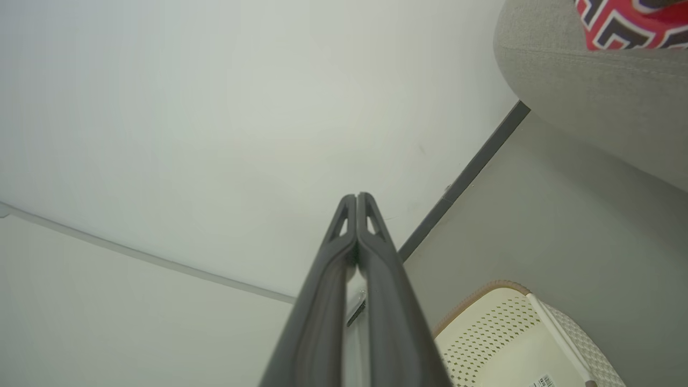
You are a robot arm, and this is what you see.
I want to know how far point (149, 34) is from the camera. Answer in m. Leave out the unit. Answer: 0.589
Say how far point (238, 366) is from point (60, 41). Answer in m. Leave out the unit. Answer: 1.007
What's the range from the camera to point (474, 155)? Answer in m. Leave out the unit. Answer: 0.799
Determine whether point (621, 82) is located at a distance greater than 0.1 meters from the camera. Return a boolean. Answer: True
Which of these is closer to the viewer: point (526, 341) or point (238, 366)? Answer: point (526, 341)
